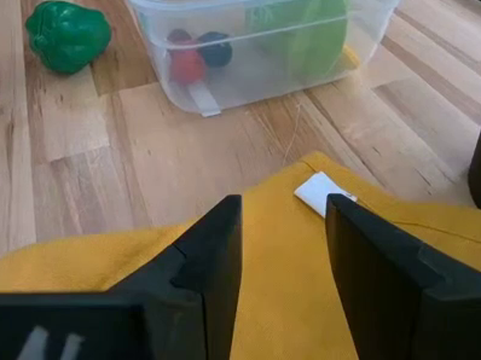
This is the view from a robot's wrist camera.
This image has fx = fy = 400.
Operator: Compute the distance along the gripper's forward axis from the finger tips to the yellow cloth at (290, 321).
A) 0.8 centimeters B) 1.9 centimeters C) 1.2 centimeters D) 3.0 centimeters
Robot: D
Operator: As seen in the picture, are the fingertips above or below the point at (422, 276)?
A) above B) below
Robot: A
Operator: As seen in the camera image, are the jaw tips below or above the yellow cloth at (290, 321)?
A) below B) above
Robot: B
